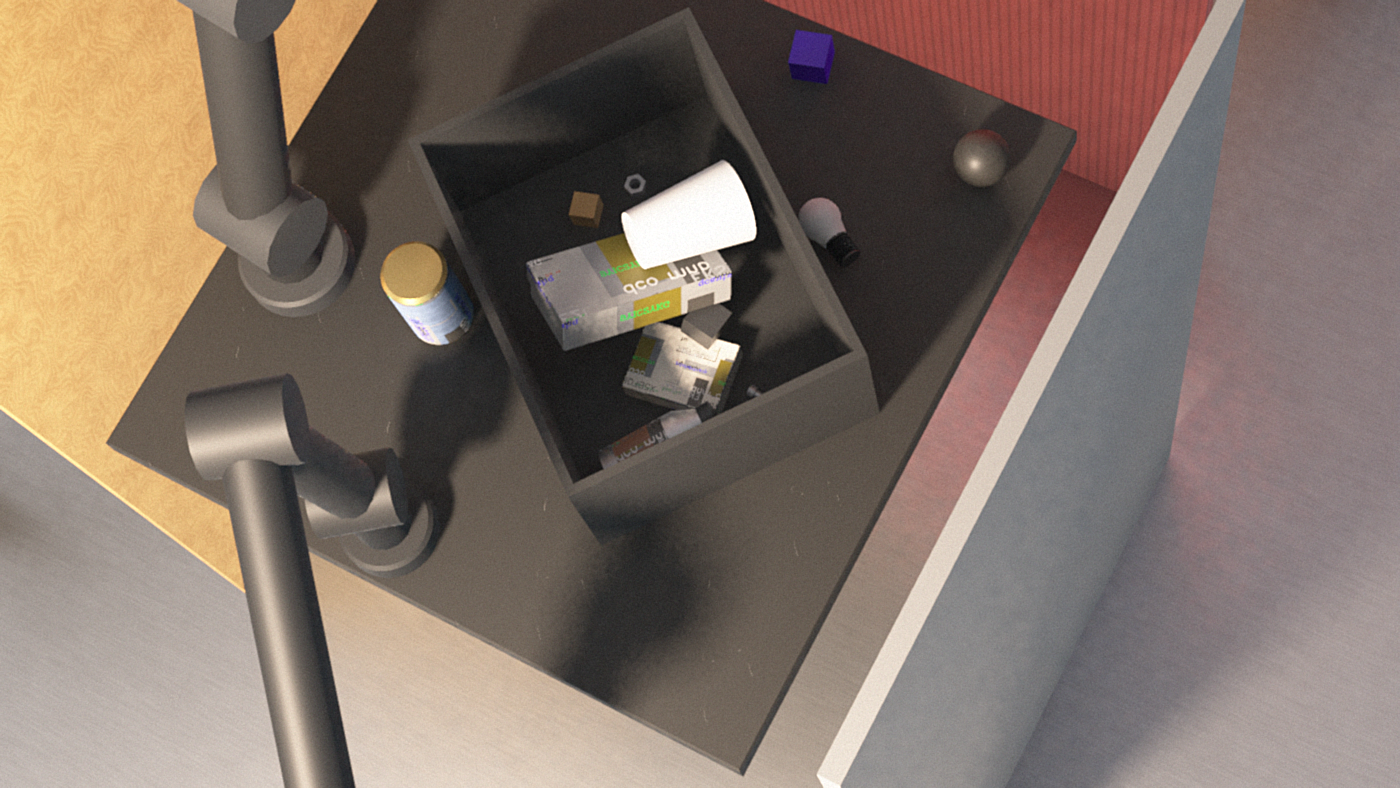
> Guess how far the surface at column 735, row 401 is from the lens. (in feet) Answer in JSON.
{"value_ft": 7.6}
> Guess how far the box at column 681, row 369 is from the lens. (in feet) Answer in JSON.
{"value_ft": 7.6}
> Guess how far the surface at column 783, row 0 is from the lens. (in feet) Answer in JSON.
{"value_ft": 10.9}
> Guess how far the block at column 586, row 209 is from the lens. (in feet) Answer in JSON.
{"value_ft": 7.8}
